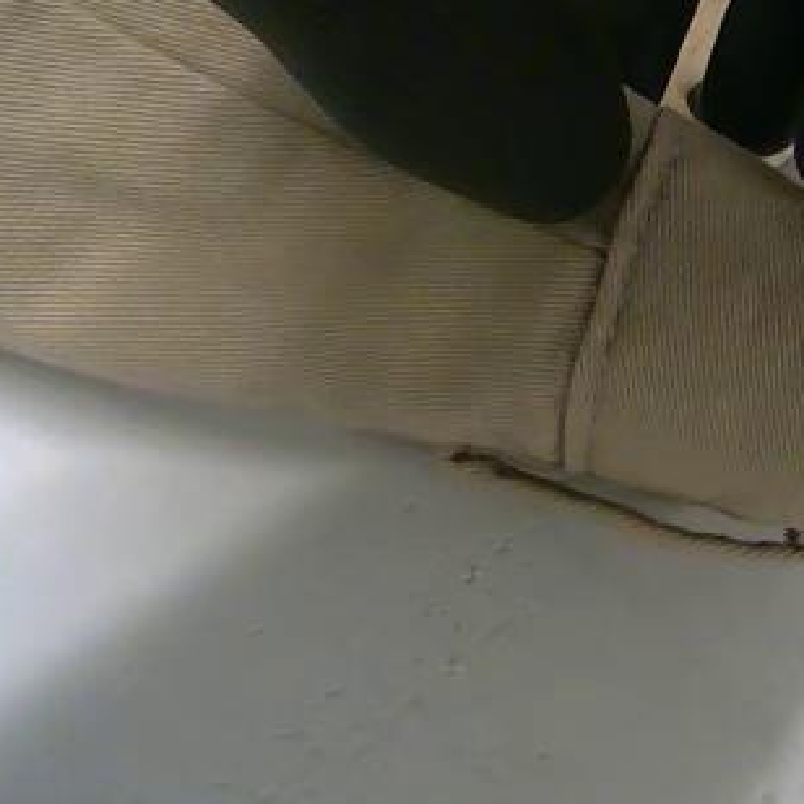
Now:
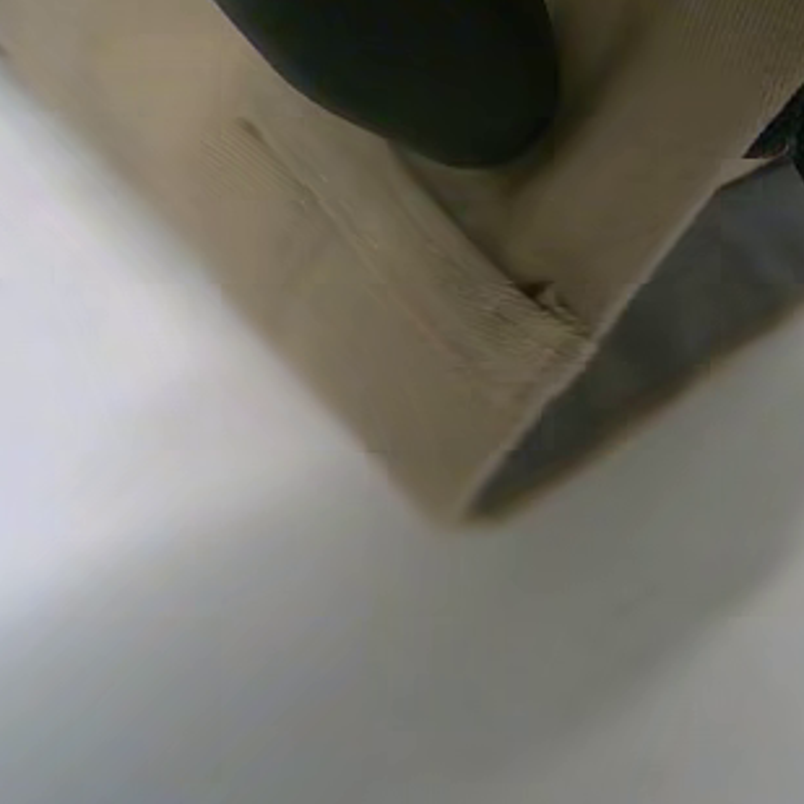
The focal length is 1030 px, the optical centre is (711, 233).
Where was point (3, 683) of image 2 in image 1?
out of view
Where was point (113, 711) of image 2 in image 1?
out of view
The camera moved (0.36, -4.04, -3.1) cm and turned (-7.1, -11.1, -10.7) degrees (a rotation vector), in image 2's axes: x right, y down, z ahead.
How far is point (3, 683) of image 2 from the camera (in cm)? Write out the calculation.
Same point in image 1: out of view, so can't triangulate
Depth by eye ~ 13.4 cm
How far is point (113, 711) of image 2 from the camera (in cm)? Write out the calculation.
Same point in image 1: out of view, so can't triangulate
Depth by eye ~ 13.6 cm
